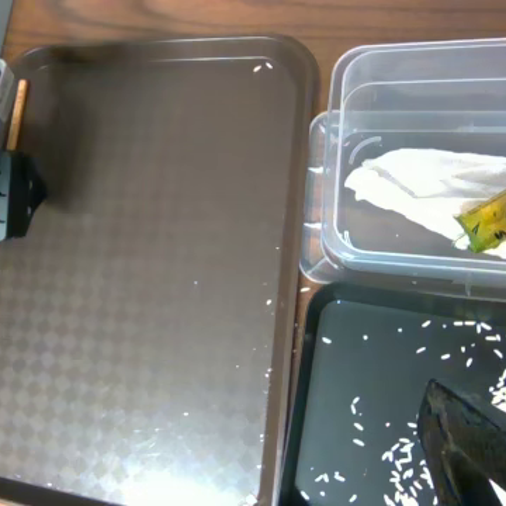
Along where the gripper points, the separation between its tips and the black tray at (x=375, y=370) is 7.6 in.
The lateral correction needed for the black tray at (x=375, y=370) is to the right.
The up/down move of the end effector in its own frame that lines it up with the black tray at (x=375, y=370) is 5.7 in down.
